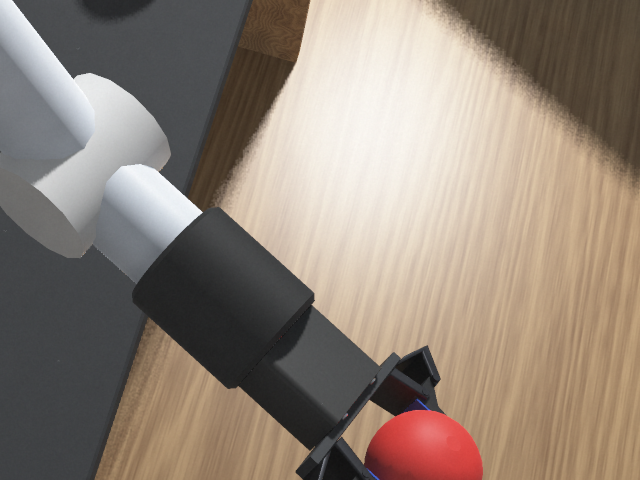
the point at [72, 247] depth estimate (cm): 73.7
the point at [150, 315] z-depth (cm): 73.3
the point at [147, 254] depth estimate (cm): 72.2
